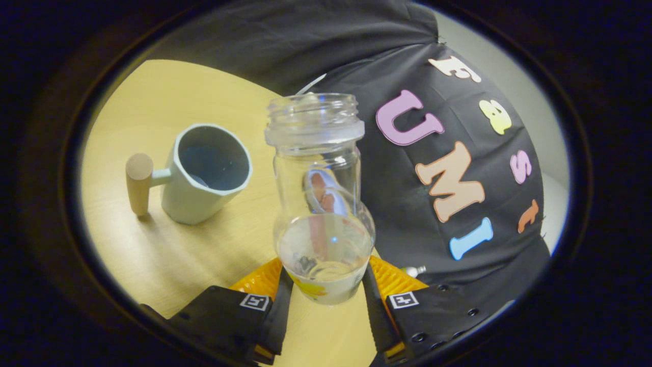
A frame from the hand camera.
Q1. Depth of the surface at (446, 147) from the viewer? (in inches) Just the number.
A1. 24.7

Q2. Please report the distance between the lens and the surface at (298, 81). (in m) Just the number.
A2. 0.713

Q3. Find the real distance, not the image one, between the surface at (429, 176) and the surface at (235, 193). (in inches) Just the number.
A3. 30.9

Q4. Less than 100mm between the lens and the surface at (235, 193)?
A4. No.

